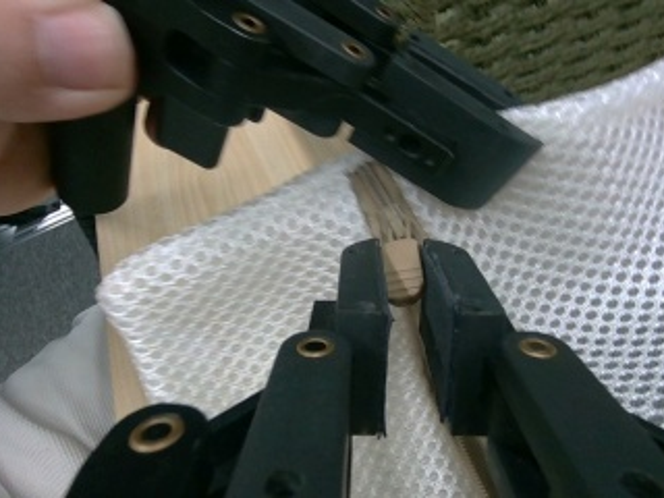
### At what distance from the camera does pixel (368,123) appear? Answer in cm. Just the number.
10.1

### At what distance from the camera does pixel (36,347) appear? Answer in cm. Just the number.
97.6

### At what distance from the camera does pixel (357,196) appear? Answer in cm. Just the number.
11.4

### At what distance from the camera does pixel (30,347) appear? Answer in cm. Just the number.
98.0

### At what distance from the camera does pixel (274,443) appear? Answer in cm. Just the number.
5.1

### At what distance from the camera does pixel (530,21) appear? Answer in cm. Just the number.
18.6

